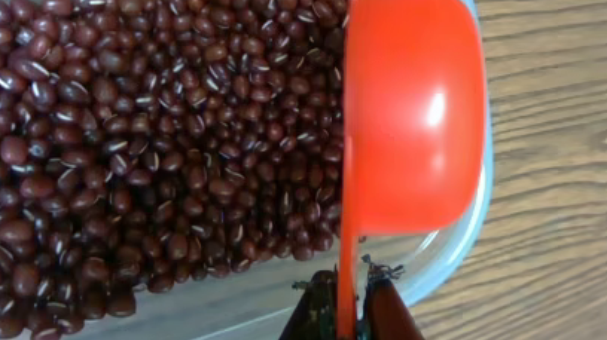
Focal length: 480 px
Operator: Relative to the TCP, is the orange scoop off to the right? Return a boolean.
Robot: True
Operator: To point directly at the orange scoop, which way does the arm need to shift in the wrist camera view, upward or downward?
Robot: up
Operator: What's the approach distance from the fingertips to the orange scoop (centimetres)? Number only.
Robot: 1.7
